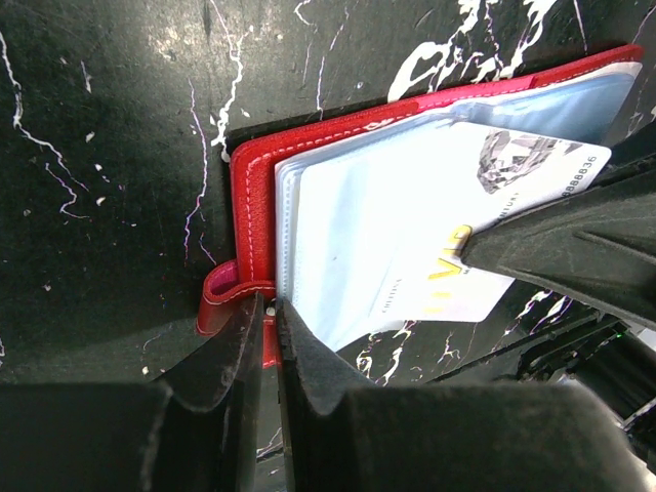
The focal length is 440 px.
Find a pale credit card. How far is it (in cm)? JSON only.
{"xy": [509, 173], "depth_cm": 13.7}
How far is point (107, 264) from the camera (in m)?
0.12
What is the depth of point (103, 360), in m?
0.14
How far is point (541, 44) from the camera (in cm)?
13.8
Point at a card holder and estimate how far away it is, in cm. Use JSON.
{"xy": [241, 277], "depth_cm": 13.8}
